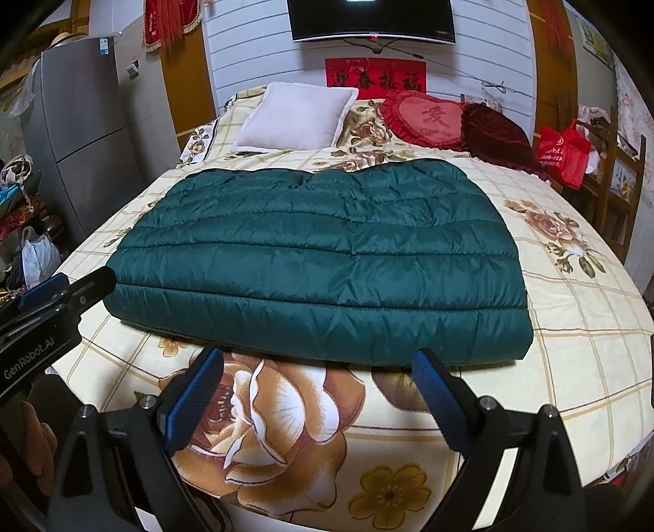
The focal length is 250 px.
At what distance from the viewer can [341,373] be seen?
202 millimetres

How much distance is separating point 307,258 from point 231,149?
2.945ft

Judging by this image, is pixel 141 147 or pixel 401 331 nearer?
pixel 401 331

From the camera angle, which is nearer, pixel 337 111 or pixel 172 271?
pixel 172 271

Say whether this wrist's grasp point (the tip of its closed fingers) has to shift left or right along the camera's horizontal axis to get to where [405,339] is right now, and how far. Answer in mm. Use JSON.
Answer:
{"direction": "right", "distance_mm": 62}

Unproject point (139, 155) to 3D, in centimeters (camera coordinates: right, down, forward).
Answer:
(-131.1, -92.3, 134.8)

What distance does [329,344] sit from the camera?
17.4 cm

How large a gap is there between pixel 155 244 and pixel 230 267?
0.384ft

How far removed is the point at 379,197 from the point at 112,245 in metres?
0.58

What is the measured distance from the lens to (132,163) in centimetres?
110.7

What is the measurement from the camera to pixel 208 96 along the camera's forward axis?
1037mm

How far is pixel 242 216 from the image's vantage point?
219mm

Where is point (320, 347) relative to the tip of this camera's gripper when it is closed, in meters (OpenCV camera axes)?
(0.003, 0.012, 0.048)

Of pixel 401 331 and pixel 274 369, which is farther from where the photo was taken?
pixel 274 369

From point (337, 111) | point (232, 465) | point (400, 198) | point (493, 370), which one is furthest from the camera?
point (337, 111)

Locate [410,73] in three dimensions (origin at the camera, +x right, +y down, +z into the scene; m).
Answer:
(0.450, -0.980, 0.823)

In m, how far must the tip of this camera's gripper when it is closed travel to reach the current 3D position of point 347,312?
0.05

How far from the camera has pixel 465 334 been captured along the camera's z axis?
0.16 meters

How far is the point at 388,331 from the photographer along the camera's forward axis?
0.17 metres

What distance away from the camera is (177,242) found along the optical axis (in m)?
0.22

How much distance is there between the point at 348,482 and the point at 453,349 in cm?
12.4

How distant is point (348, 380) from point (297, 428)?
0.192 ft

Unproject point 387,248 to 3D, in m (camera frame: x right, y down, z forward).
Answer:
(0.057, -0.025, 0.191)

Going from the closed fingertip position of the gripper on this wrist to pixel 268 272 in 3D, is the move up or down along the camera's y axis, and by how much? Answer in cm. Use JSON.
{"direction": "up", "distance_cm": 4.2}

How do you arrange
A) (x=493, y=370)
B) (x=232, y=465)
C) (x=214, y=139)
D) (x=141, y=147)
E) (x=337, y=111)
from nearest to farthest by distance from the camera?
(x=232, y=465), (x=493, y=370), (x=337, y=111), (x=214, y=139), (x=141, y=147)

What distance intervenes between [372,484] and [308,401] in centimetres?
8.6

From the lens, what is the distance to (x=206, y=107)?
1.08 metres
